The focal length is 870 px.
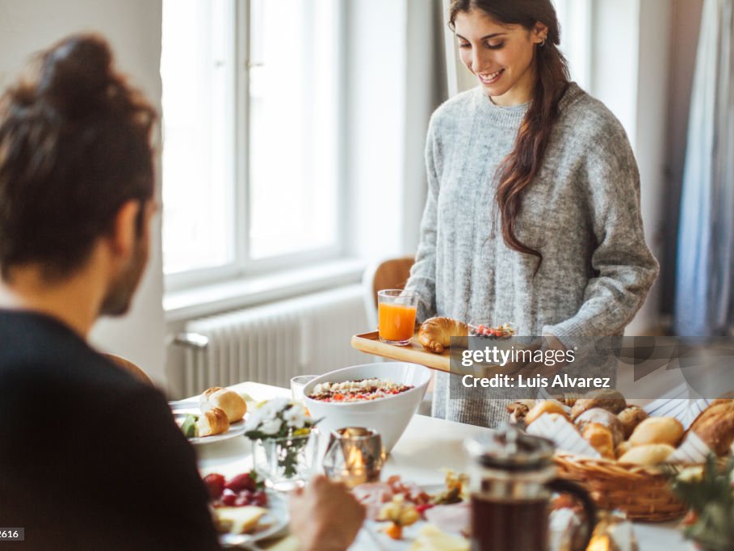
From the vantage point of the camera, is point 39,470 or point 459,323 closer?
point 39,470

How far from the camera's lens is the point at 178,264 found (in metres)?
2.55

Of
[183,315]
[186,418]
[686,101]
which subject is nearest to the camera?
[186,418]

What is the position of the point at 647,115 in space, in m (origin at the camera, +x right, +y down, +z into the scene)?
(1.37, -0.78, 4.22)

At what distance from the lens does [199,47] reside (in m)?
2.56

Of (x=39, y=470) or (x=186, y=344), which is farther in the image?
(x=186, y=344)

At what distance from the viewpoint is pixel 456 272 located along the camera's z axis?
1.70 m

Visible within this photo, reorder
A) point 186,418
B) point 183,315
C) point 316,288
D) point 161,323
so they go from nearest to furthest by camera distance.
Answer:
point 186,418
point 161,323
point 183,315
point 316,288

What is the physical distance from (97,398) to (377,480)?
1.55ft

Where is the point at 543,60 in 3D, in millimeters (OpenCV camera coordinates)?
(329, -400, 1610)

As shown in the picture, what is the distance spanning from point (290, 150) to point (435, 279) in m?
1.40

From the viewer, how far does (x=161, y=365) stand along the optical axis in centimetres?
199

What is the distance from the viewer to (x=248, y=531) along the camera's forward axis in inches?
37.5

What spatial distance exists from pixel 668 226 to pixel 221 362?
2880mm

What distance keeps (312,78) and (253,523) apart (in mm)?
2356

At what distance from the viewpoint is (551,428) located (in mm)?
1089

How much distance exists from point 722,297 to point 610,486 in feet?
11.7

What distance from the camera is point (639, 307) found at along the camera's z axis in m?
1.58

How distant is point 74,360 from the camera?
0.71 metres

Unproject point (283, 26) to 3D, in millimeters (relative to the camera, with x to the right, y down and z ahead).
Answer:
(-283, -848, 2948)

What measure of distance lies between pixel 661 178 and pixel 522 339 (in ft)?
10.6

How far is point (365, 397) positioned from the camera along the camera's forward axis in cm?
124

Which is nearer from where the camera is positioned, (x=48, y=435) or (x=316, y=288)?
(x=48, y=435)
